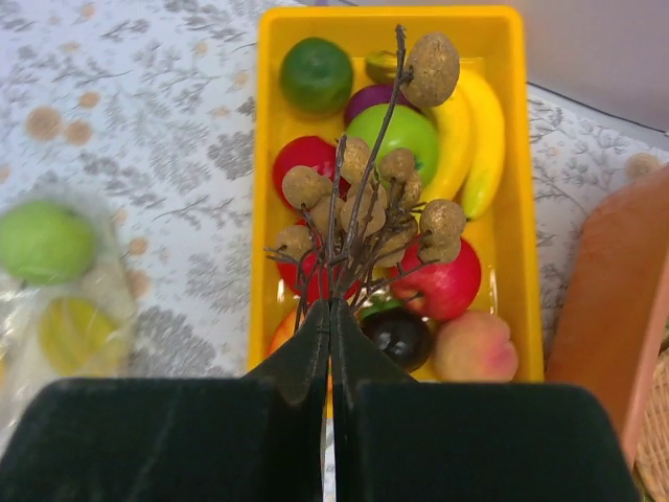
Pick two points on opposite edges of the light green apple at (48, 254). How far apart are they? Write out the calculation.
Actual size ≈ 7.4 cm
Endpoints: (48, 201), (48, 283)
Size in the image = 283 − 201 = 82 px
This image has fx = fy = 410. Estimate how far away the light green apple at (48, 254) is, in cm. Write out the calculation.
Distance = focal length × actual size ÷ size in the image = 410 × 7.4 ÷ 82 = 37.0 cm
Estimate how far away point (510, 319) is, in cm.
37.2
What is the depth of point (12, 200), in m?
0.429
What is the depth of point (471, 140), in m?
0.363
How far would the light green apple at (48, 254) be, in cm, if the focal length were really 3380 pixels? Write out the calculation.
Distance = focal length × actual size ÷ size in the image = 3380 × 7.4 ÷ 82 = 305.0 cm
